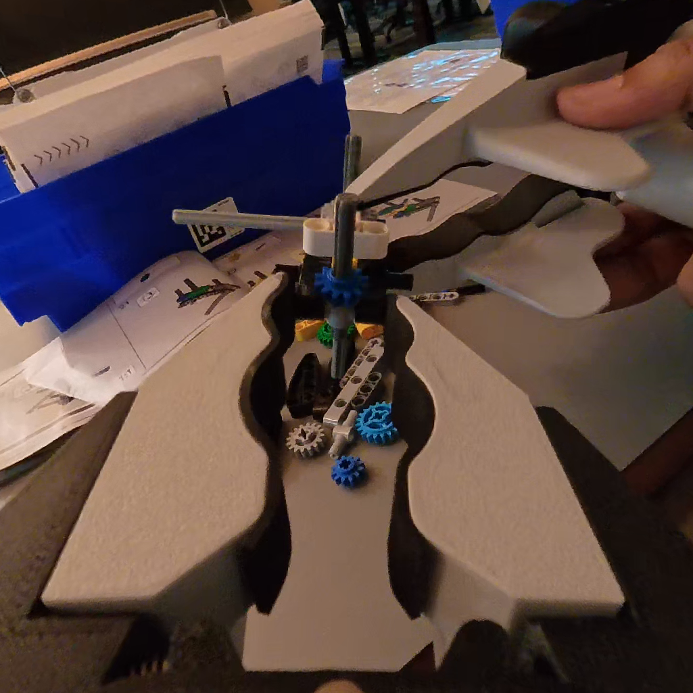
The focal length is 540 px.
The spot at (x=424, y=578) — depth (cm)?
approx. 7.2 cm
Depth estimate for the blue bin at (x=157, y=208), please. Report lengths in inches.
approx. 15.2 in
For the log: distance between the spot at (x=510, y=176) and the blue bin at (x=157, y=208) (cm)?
approx. 25.9 cm
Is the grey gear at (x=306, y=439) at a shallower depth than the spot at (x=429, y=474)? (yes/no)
no
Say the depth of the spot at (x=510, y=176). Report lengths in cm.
approx. 40.6 cm
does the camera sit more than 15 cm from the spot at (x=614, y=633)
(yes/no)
no
